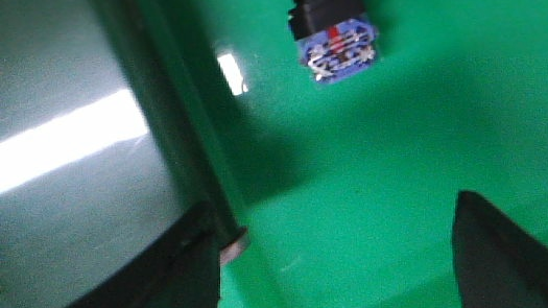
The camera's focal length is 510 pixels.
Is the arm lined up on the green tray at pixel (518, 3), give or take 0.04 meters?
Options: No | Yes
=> No
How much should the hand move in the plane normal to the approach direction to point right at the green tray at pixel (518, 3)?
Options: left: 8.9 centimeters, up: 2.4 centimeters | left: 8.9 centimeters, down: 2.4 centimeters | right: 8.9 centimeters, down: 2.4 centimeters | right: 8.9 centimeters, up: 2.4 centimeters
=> right: 8.9 centimeters, up: 2.4 centimeters
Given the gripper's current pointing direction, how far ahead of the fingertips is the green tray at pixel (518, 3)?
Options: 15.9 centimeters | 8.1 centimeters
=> 15.9 centimeters
